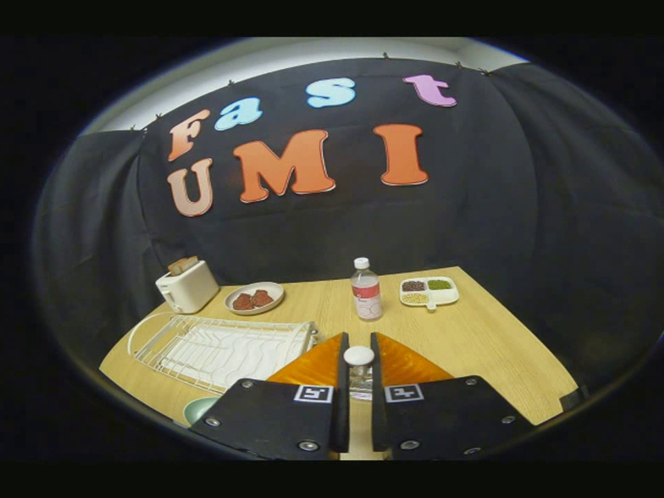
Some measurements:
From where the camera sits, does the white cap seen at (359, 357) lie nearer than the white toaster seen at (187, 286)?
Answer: yes
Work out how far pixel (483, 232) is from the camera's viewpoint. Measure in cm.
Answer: 68.9 centimetres
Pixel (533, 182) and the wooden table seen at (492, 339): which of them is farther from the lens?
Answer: pixel (533, 182)
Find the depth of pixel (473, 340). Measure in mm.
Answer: 379 millimetres
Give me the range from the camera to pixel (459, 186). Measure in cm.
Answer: 66.2 centimetres
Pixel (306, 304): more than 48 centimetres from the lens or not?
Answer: yes
